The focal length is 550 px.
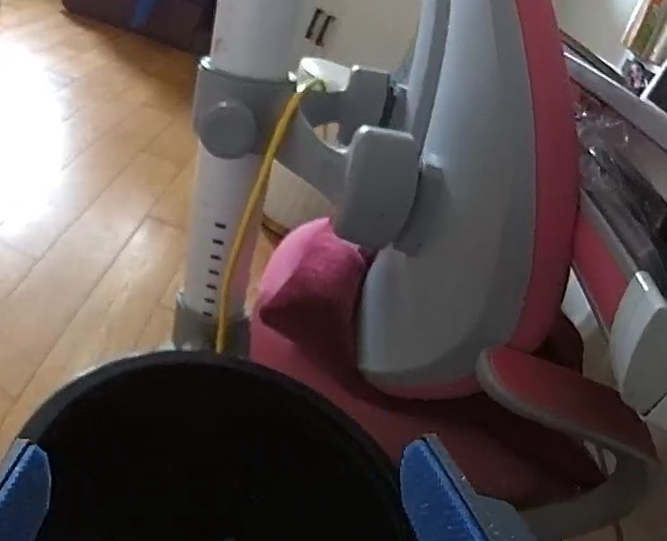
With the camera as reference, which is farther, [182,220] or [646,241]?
[182,220]

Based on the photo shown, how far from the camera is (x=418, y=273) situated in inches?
17.05

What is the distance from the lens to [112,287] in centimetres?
97.9

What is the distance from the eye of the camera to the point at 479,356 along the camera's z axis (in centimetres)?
39.0

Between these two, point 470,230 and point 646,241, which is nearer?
point 646,241

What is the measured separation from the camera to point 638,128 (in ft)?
0.998

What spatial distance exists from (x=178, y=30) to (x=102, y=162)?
3.821 ft

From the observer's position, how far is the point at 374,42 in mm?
1919

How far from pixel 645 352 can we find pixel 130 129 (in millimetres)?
1515

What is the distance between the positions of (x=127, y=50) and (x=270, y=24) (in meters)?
1.849

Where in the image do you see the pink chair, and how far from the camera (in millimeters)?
[490,144], 344 millimeters

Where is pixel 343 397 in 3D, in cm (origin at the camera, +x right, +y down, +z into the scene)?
(1.0, 10.9, 46.7)

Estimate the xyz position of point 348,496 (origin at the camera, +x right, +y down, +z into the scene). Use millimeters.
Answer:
(15, 163, 379)

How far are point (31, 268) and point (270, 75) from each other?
0.685m

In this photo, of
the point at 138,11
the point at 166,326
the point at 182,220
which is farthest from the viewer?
the point at 138,11

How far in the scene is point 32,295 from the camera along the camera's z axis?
861 mm

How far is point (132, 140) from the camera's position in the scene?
1.435 metres

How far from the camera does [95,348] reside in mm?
847
